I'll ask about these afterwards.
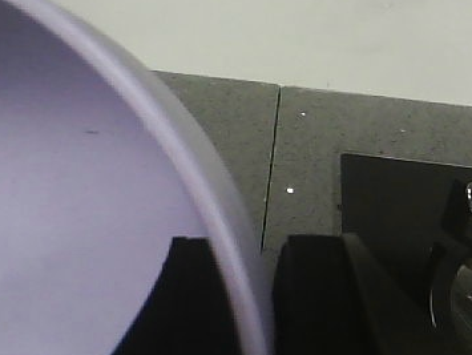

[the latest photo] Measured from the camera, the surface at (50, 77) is 141 millimeters away.
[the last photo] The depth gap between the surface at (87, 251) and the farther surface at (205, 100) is 488 millimeters.
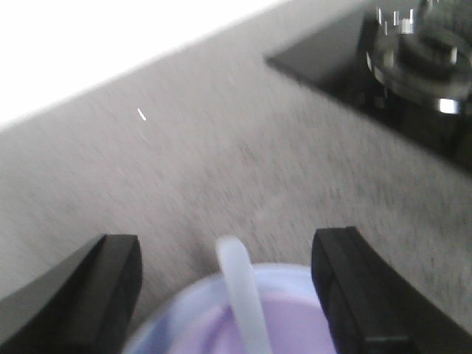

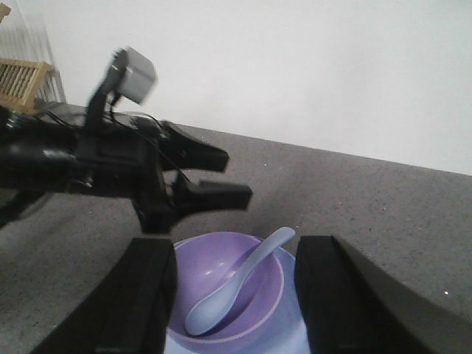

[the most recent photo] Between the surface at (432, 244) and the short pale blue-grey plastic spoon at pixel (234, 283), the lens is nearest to the short pale blue-grey plastic spoon at pixel (234, 283).
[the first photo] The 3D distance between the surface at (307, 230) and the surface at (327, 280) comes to 425 millimeters.
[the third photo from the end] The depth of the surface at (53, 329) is 171 millimeters.
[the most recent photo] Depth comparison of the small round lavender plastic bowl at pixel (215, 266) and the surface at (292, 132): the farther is the surface at (292, 132).
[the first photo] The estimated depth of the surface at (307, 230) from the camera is 525 millimeters.
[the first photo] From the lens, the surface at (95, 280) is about 164 millimeters away.
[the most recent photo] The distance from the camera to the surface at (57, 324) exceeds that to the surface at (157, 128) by 100 millimeters.
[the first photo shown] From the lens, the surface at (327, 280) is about 102 millimeters away.
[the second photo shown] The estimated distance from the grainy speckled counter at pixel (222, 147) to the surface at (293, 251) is 151 millimeters.
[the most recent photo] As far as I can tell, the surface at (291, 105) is 676 millimeters from the camera.
